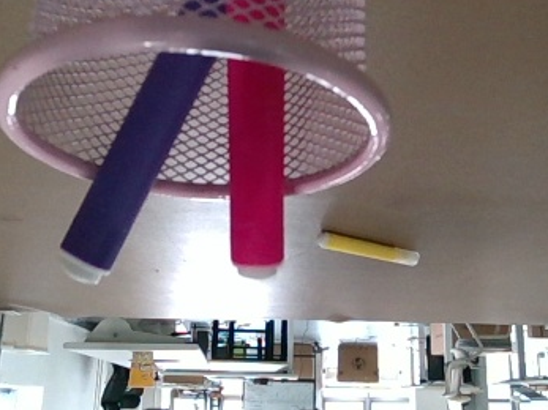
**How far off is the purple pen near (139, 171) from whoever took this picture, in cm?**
13.5 centimetres

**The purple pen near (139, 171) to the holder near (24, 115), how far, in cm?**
3.1 centimetres

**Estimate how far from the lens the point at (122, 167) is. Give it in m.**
0.134 metres

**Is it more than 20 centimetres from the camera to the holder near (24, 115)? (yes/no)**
no

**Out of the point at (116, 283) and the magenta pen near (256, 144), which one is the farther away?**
the point at (116, 283)

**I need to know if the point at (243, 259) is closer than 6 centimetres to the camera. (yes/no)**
no

